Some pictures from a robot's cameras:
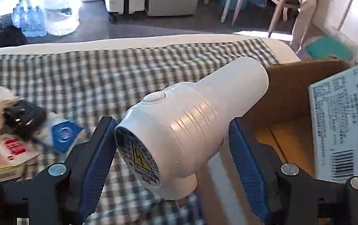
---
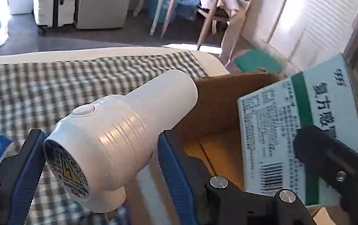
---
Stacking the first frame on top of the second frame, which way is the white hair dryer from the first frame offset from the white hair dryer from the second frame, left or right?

right

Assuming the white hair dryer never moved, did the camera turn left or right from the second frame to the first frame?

left

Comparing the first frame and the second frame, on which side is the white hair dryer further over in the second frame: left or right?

left

